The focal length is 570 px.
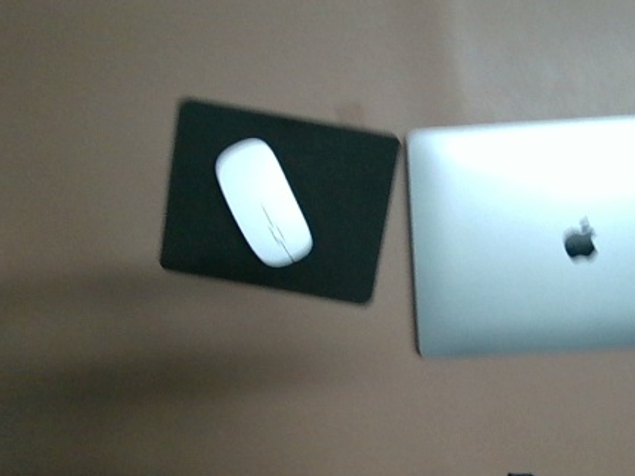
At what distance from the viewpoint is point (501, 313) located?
51.4 cm

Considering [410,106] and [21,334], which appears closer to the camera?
[410,106]

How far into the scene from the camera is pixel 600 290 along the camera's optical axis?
0.500m

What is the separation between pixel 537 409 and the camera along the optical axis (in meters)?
0.526

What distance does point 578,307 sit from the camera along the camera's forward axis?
50.4 cm

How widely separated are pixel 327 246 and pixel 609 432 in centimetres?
33.1

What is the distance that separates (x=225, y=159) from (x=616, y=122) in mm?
349

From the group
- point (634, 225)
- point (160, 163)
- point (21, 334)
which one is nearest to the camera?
point (634, 225)

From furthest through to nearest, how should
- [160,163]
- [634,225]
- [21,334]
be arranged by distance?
[21,334] → [160,163] → [634,225]

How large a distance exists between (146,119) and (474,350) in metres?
0.371

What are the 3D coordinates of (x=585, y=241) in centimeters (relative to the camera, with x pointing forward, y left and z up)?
(49.8, -24.5, -0.3)

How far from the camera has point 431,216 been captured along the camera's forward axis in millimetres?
514

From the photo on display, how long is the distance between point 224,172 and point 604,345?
1.269ft

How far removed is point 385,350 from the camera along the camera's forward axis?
0.539 metres

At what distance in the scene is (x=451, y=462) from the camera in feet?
1.780

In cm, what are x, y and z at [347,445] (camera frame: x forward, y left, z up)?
(55.4, -3.0, -20.7)

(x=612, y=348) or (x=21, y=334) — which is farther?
(x=21, y=334)

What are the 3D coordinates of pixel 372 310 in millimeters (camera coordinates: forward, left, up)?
(537, -53, -69)

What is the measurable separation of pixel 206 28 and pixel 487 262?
0.327m

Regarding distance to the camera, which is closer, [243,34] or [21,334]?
[243,34]

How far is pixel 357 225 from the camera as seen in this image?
1.735 feet

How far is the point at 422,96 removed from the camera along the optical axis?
51.0 centimetres

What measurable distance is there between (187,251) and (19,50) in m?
0.233
